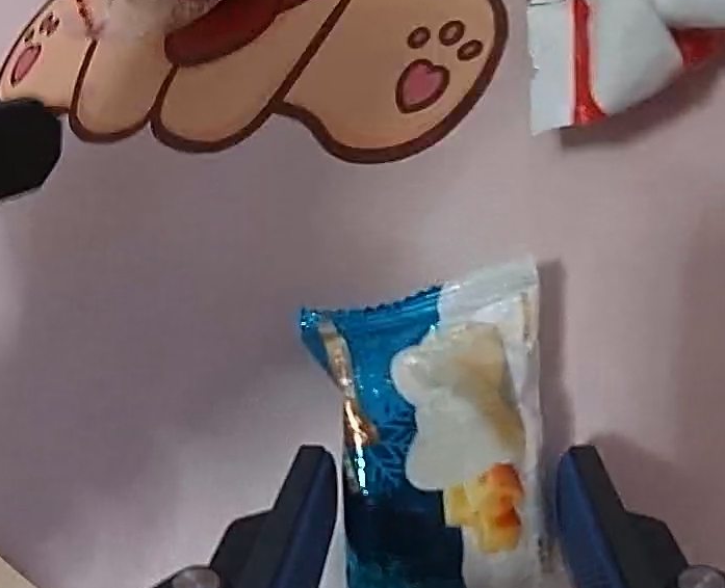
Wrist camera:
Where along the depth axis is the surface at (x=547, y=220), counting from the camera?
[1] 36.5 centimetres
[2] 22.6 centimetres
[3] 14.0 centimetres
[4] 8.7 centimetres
3
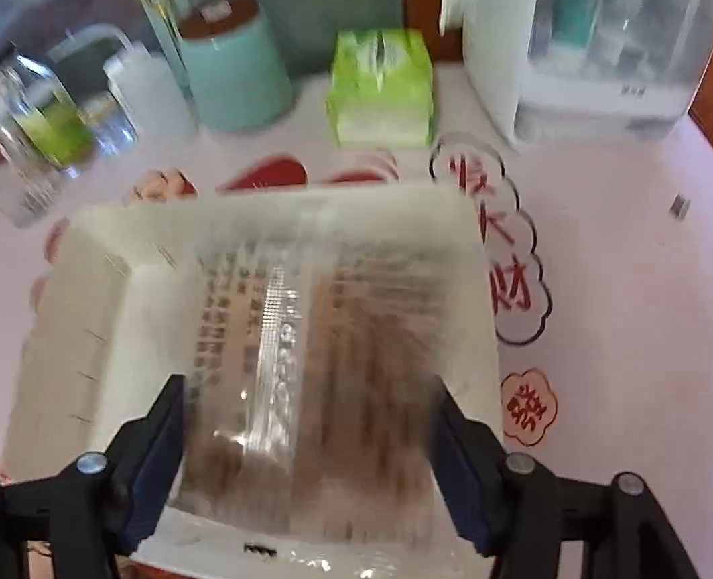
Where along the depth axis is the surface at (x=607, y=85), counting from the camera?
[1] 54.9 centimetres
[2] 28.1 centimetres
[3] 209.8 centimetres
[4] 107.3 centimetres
2
